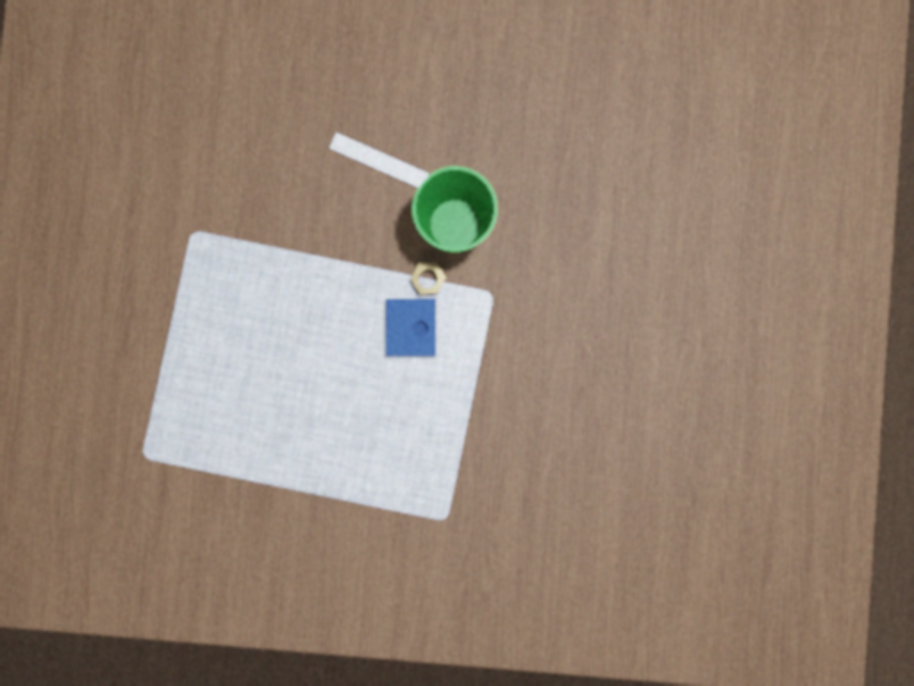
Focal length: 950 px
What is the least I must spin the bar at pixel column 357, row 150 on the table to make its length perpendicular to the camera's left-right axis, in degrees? ~70 deg
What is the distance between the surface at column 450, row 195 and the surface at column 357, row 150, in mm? ~115 millimeters
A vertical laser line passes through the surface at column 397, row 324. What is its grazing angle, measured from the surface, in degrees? ~90 deg
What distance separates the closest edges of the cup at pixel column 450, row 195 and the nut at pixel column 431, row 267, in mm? ~16 millimeters
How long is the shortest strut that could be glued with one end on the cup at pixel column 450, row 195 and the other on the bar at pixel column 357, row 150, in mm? ~24 millimeters
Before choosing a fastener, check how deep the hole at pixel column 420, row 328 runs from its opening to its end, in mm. ~10 millimeters
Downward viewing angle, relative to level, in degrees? ~88 deg
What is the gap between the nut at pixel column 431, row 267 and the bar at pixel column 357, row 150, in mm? ~83 millimeters
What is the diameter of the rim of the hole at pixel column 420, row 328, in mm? ~17 millimeters
